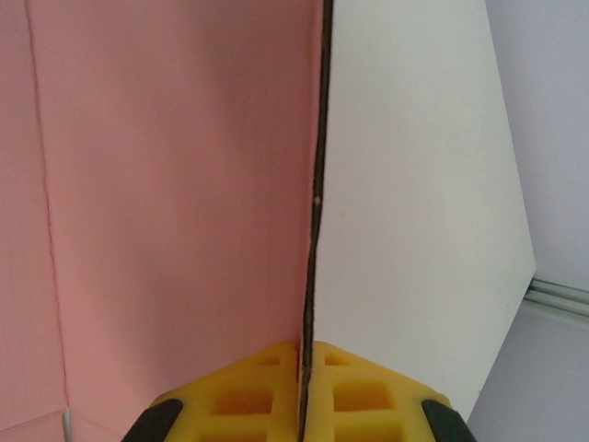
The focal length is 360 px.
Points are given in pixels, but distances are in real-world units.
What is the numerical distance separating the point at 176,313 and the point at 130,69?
0.236ft

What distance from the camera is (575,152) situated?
38.3 centimetres

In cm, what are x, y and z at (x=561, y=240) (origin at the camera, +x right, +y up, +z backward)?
(36.3, -2.8, -48.6)

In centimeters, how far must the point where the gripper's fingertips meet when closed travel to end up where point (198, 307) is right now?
3.5

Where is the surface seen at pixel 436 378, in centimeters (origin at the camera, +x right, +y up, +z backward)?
(13.2, -14.8, -33.5)

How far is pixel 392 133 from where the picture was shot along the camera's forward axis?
0.787ft

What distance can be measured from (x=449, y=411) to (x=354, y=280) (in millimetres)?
176

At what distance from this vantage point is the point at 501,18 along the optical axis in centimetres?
32.4

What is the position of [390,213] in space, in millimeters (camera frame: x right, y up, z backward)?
(66, 5, -251)

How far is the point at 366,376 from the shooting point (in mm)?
72

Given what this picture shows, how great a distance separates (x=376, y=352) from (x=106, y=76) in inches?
9.56

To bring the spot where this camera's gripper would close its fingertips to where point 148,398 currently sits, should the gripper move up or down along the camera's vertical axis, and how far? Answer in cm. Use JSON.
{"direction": "down", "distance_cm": 2.1}

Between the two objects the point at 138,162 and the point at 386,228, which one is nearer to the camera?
the point at 138,162

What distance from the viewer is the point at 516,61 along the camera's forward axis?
0.345m

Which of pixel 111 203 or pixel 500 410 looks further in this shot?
pixel 500 410

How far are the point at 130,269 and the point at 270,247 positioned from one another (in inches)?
1.76

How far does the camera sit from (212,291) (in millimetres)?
108

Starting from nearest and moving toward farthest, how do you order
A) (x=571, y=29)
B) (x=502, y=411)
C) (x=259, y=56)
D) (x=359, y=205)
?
(x=259, y=56) < (x=359, y=205) < (x=571, y=29) < (x=502, y=411)

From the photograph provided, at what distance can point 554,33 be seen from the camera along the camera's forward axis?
314 millimetres

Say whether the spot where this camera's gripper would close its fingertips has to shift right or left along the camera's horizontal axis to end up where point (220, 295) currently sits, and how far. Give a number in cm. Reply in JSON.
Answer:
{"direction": "left", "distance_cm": 2.4}

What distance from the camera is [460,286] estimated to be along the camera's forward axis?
13.38 inches

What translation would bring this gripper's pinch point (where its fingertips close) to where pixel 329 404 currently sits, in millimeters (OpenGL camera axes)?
(5, 3, 31)

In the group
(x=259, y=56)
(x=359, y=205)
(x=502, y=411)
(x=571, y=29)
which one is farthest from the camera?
(x=502, y=411)

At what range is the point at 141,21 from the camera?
9.6 centimetres

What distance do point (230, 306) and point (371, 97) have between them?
166 mm

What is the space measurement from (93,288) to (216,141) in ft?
0.203
